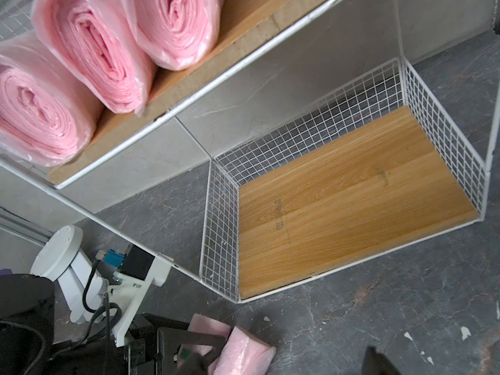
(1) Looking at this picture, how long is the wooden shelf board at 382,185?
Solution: 11.4 inches.
